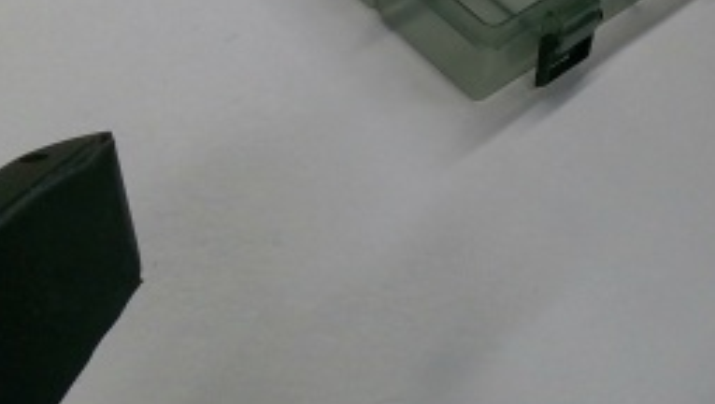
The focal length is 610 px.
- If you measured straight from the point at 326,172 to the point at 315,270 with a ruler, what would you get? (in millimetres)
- approximately 39 mm
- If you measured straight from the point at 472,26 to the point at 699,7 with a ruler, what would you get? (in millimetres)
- approximately 130 mm
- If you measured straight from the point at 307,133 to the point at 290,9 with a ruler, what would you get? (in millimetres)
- approximately 67 mm
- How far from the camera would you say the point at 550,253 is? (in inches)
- approximately 8.0 in
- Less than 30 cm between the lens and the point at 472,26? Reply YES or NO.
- YES
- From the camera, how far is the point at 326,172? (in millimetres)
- approximately 222 mm
